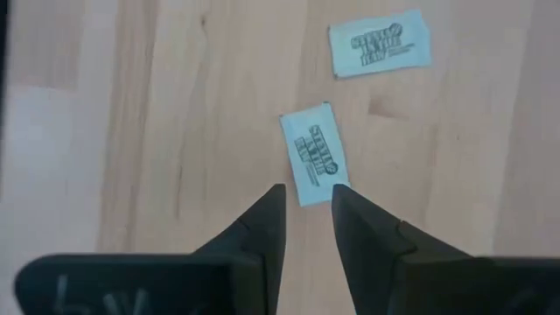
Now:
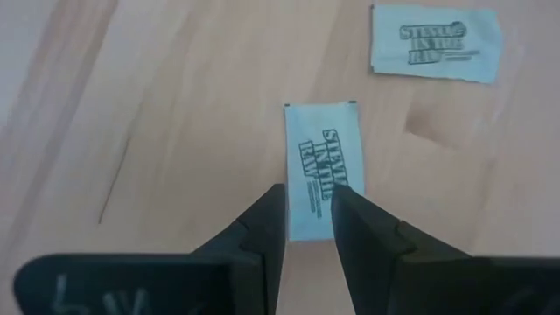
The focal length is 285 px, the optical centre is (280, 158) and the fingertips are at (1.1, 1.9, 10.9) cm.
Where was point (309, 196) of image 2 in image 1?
[308, 174]
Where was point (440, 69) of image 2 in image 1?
[387, 63]
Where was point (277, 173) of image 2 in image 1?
[283, 163]
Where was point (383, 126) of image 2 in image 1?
[352, 114]
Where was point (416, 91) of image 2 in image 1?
[371, 83]
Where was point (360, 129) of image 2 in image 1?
[335, 120]
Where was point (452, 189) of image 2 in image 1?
[409, 150]
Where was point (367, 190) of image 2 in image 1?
[347, 162]
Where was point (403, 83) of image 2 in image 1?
[361, 80]
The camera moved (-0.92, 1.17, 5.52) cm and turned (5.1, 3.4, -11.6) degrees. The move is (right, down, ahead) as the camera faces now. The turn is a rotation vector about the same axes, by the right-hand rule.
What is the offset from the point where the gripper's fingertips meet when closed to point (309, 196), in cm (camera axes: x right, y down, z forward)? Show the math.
Same point in image 1: (308, 174)
Lens distortion: small
Corrected for the turn = (308, 174) rotated by (-5.1, -3.4, 11.6) degrees = (285, 203)
Parallax in x = 285 - 309 = -24 px
Pixels from centre = 285 - 280 = 5 px
Depth = (focal length · move right - pixels from centre · move ahead) / parallax = (285 · (-0.92) - 5 · 5.52) / (-24) = (-262.2 - 27.6) / (-24) = -289.8 / (-24) = 12.1 cm
Right of the camera = (x - centre x) · depth / focal length = (309 - 280) · 12.1 / 285 = 1.2 cm
Down from the camera = (y - centre y) · depth / focal length = (196 - 158) · 12.1 / 285 = 1.6 cm
Offset = (right, down, depth) - fingertips = (1.2, 1.6, 12.1) - (1.1, 1.9, 10.9) = (0.1, -0.3, 1.2) cm
Between the fingers? maybe
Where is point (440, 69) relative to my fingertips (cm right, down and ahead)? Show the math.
Same point in image 1: (387, 63)
Lens distortion: small
Corrected for the turn = (387, 63) rotated by (-5.1, -3.4, 11.6) degrees = (380, 113)
Parallax in x = 380 - 440 = -60 px
Pixels from centre = 380 - 280 = 100 px
Depth = (focal length · move right - pixels from centre · move ahead) / parallax = (285 · (-0.92) - 100 · 5.52) / (-60) = (-262.2 - 552) / (-60) = -814.2 / (-60) = 13.6 cm
Right of the camera = (x - centre x) · depth / focal length = (440 - 280) · 13.6 / 285 = 7.6 cm
Down from the camera = (y - centre y) · depth / focal length = (69 - 158) · 13.6 / 285 = -4.2 cm
Offset = (right, down, depth) - fingertips = (7.6, -4.2, 13.6) - (1.1, 1.9, 10.9) = (6.5, -6.1, 2.7) cm
Between the fingers? no
